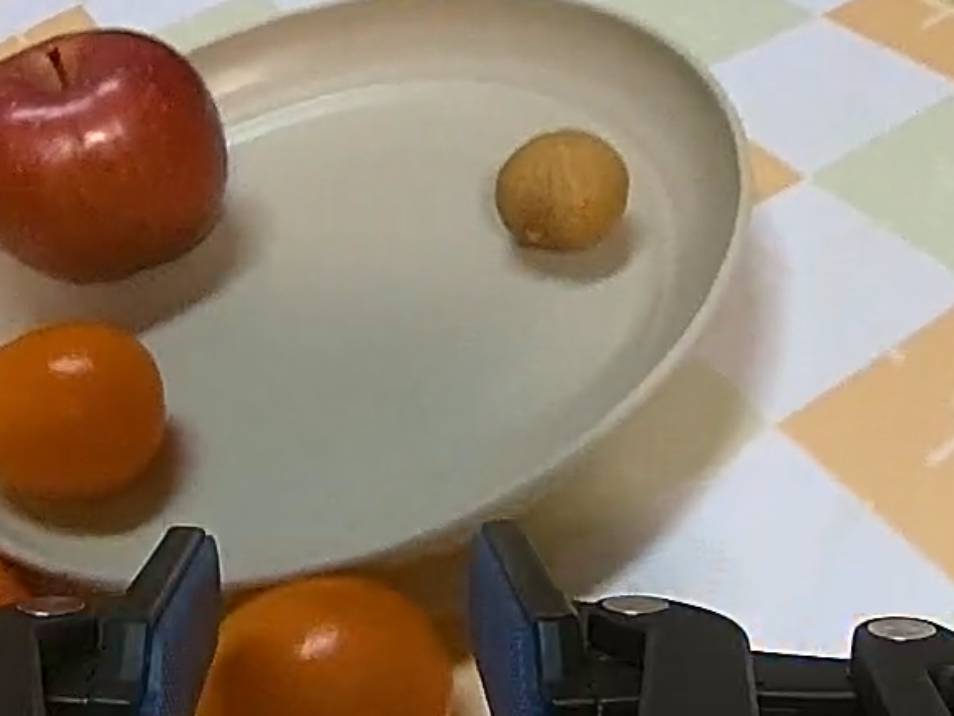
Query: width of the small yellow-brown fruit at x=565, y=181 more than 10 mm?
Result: yes
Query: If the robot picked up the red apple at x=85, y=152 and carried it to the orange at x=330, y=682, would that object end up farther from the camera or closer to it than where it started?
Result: closer
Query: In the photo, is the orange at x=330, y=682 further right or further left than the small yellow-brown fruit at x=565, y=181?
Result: left
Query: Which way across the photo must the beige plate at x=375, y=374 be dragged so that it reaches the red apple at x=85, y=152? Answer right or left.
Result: left
